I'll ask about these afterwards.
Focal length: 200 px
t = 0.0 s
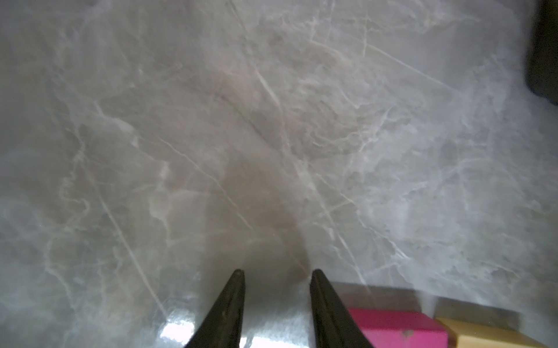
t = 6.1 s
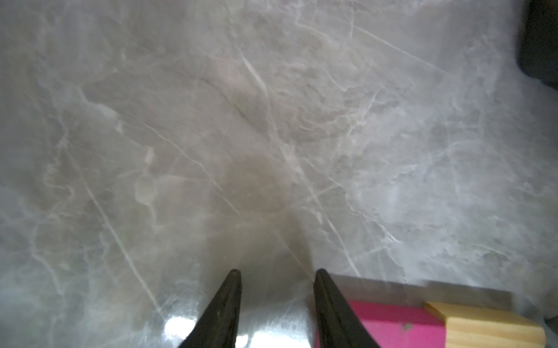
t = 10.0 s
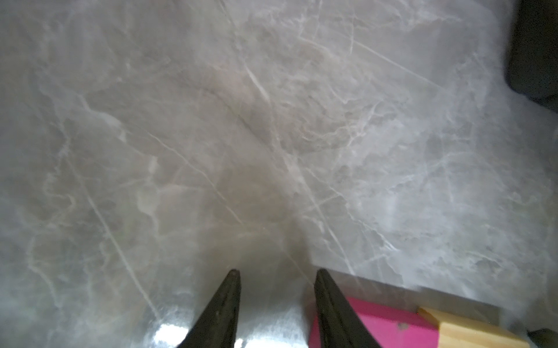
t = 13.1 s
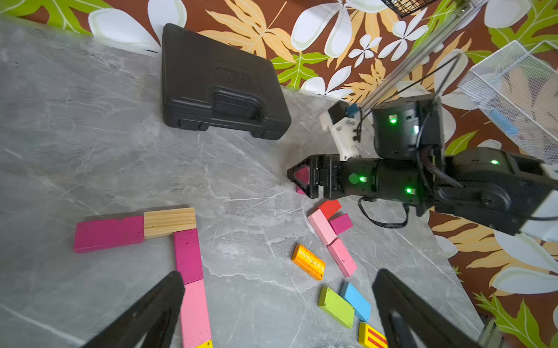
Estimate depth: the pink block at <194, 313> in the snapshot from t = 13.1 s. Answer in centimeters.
22.3 cm.

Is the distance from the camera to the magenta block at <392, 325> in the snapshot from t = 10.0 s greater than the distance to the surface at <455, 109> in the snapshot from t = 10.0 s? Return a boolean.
False

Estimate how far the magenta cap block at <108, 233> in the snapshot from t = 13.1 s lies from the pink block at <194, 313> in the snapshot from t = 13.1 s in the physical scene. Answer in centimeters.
12.9 cm.

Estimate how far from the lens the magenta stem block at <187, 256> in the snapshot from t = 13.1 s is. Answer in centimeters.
24.5 cm.

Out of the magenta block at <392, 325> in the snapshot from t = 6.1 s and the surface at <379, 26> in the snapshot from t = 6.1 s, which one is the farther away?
The surface at <379, 26> in the snapshot from t = 6.1 s.

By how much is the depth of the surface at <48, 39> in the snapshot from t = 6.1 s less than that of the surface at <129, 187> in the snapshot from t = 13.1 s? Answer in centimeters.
17.0 cm.

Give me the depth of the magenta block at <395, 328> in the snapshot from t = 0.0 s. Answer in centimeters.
9.4 cm.

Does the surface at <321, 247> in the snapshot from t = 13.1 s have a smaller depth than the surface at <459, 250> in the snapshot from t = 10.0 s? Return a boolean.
False

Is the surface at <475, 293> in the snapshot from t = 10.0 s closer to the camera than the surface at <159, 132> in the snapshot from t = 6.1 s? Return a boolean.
False

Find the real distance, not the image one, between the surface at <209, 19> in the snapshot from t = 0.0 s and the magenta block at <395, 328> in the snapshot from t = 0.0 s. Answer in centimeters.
17.2 cm.

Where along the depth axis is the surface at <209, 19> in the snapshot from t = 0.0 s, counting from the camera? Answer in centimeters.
10.2 cm.

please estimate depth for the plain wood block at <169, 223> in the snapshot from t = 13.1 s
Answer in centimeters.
25.3 cm.

